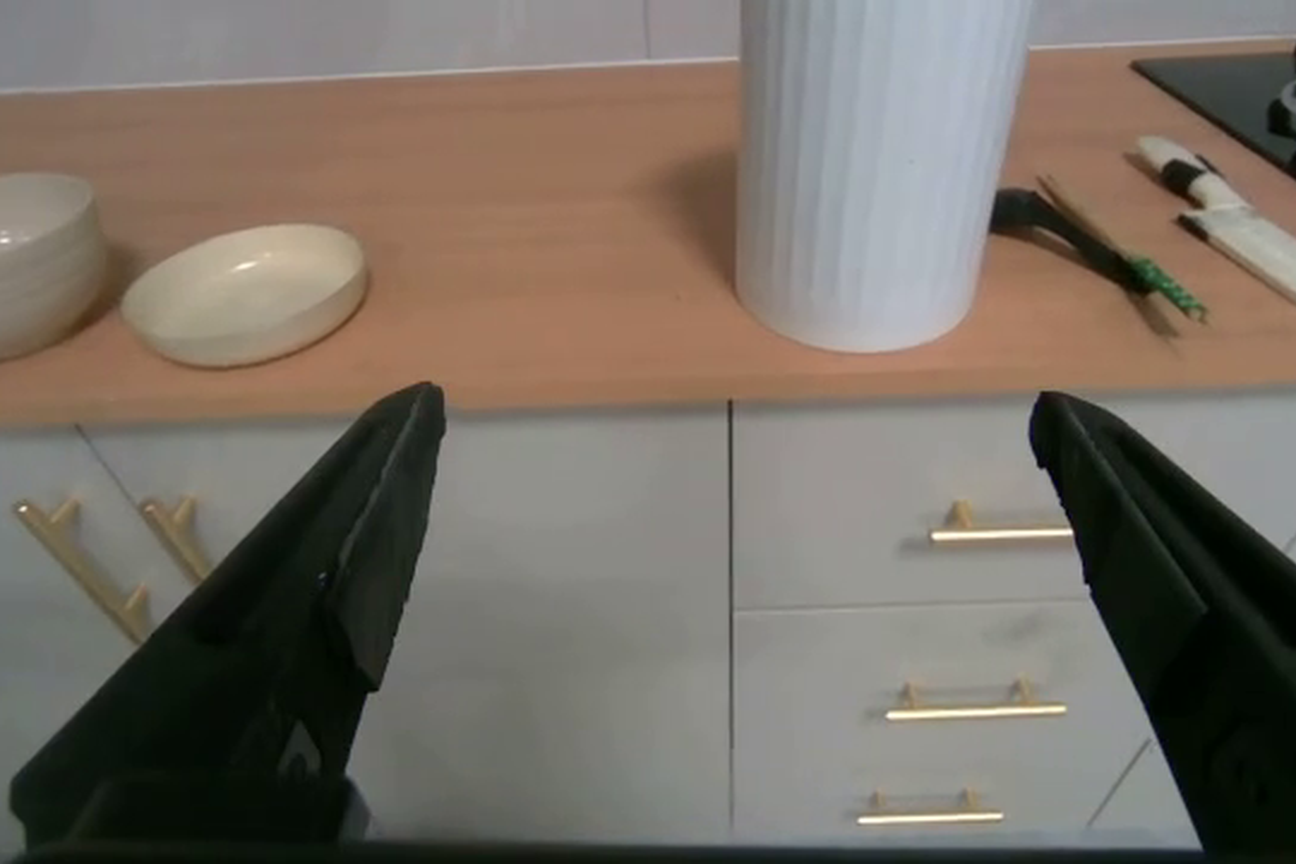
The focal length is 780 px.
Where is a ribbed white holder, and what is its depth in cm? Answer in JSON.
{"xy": [882, 154], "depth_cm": 35.0}
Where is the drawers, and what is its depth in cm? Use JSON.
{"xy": [978, 625], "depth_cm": 57.8}
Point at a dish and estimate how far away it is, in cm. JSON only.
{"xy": [246, 289], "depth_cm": 46.7}
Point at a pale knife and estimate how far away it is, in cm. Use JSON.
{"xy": [1266, 234], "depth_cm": 46.8}
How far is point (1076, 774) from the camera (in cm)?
74.0
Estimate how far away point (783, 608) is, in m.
0.56
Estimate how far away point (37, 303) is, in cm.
41.9
